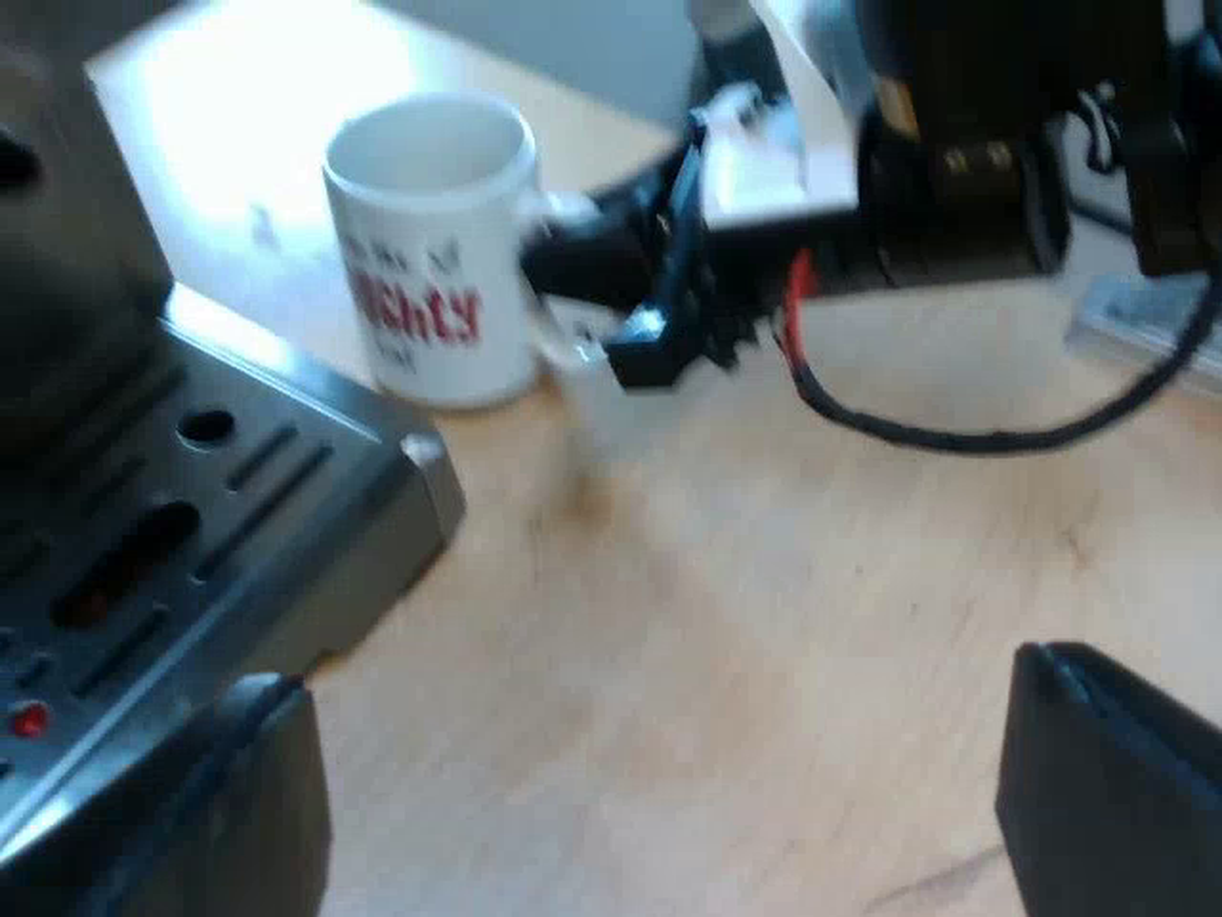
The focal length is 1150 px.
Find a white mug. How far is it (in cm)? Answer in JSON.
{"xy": [464, 144], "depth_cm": 46.9}
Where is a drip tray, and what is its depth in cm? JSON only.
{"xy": [218, 526], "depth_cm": 37.3}
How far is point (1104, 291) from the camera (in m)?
0.568
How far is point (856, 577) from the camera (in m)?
0.460
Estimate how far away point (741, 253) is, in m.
0.371
